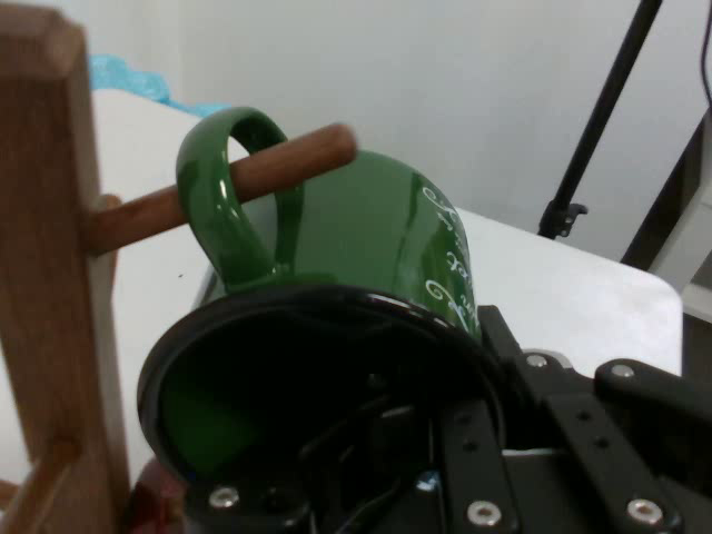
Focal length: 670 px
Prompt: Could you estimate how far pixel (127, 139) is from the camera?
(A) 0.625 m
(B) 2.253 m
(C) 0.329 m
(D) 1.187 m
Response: (A) 0.625 m

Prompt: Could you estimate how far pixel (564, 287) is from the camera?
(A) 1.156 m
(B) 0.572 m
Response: (B) 0.572 m

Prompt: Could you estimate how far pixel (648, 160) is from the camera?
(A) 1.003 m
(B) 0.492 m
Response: (A) 1.003 m

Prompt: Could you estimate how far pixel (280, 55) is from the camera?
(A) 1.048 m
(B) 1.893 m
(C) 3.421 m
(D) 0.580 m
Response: (A) 1.048 m

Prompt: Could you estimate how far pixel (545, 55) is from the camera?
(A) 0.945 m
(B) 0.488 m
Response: (A) 0.945 m

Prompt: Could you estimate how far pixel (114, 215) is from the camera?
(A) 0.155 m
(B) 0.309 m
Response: (A) 0.155 m

